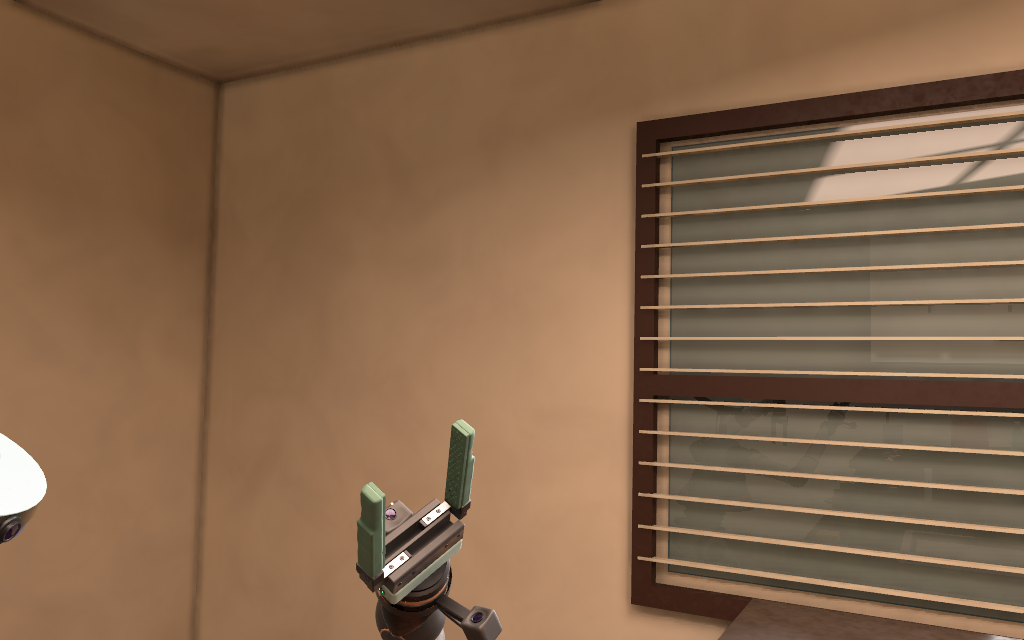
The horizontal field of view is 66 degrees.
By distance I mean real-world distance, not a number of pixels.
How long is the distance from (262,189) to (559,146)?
4.272 feet

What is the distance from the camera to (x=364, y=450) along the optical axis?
9.219 feet

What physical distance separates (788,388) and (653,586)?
2.227 ft

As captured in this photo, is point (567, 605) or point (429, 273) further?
point (429, 273)

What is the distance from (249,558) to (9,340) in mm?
1161

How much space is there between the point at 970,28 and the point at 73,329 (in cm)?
288.1

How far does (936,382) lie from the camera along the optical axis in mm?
1934

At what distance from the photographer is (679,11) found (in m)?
2.354

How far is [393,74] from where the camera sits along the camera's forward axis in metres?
2.858

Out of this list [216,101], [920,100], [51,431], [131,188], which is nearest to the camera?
[920,100]

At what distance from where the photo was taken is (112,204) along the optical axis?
9.405 ft

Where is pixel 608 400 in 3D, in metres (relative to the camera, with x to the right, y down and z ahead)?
(0.292, 0.243, 2.382)

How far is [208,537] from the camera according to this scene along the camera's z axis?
3.155 metres

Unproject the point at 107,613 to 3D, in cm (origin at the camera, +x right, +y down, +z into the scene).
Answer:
(-145.3, 105.4, 283.2)

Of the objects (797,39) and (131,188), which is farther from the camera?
(131,188)

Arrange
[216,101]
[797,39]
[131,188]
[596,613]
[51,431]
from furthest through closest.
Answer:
[216,101] > [131,188] > [51,431] > [596,613] > [797,39]

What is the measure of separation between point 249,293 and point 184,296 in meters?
0.259

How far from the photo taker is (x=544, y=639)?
7.975ft

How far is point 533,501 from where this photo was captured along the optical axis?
8.134ft

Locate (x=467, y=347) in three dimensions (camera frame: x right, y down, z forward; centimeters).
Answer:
(-14.9, 9.2, 263.2)

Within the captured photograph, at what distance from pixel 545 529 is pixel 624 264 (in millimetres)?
856

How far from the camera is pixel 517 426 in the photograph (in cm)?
252.4
